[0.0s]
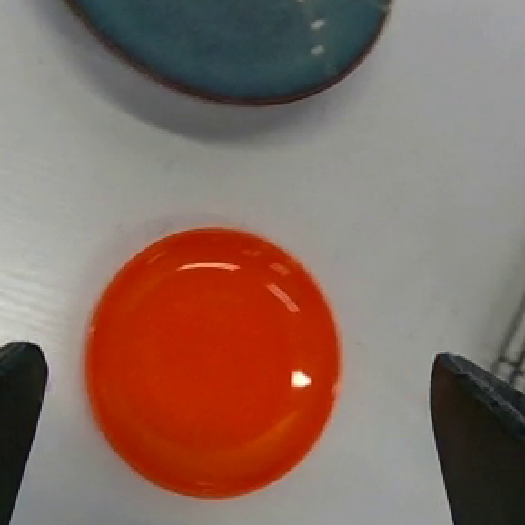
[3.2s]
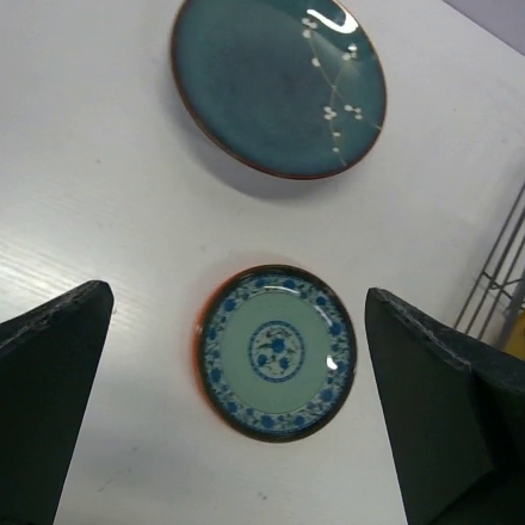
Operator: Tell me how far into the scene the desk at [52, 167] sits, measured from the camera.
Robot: I'd say 38.6 cm.
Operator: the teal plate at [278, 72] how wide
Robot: My estimate is 21.1 cm.
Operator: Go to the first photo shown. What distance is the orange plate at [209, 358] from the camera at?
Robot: Looks like 40.8 cm.
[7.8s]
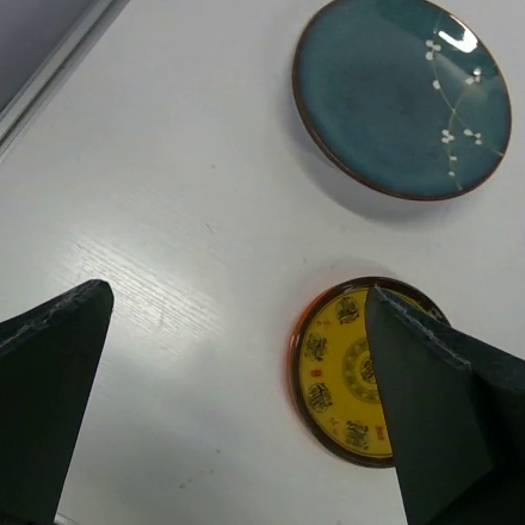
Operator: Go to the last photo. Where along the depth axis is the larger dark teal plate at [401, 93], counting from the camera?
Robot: Roughly 44.2 cm from the viewpoint.
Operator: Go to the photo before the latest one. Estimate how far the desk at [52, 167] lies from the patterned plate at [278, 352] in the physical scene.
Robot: I'd say 24.9 cm.
